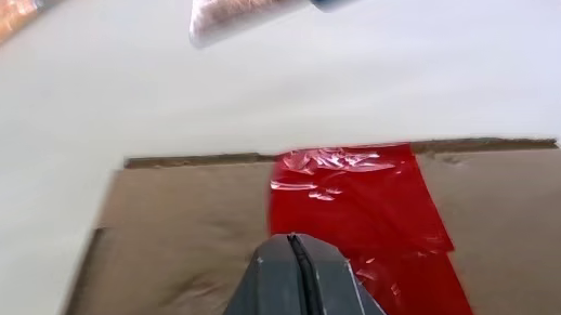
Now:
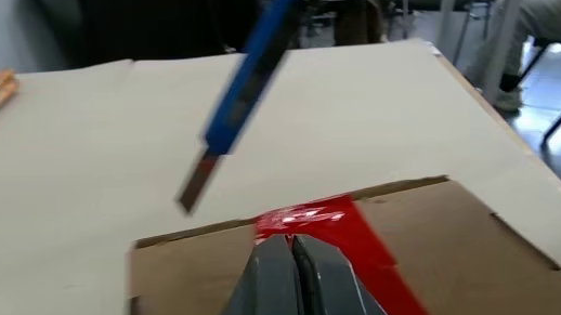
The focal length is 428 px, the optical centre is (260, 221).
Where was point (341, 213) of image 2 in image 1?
[393, 168]
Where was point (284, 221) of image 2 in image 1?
[316, 165]
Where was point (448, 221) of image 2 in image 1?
[544, 204]
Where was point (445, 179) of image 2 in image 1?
[553, 145]
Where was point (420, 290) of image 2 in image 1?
[480, 296]
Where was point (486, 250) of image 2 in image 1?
out of view
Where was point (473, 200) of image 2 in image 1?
out of view
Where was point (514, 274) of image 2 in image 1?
out of view
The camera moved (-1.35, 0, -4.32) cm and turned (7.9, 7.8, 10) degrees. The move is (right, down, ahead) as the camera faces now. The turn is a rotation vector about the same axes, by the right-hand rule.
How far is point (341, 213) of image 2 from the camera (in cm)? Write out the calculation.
Match in image 1: (393, 168)
Lens distortion: small
Corrected for the turn = (393, 168) rotated by (-7.9, -7.8, -10) degrees = (325, 211)
Parallax in x = 325 - 341 = -16 px
Pixels from centre = 325 - 260 = 65 px
Depth = (focal length * move right - pixels from centre * move ahead) / parallax = (428 * (-1.35) - 65 * (-4.32)) / (-16) = (-577.8 - (-280.8)) / (-16) = -297 / (-16) = 18.6 cm
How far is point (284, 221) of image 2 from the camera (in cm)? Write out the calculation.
Match in image 1: (316, 165)
Lens distortion: small
Corrected for the turn = (316, 165) rotated by (-7.9, -7.8, -10) degrees = (252, 221)
Parallax in x = 252 - 284 = -32 px
Pixels from centre = 252 - 260 = -8 px
Depth = (focal length * move right - pixels from centre * move ahead) / parallax = (428 * (-1.35) - (-8) * (-4.32)) / (-32) = (-577.8 - 34.56) / (-32) = -612.36 / (-32) = 19.1 cm
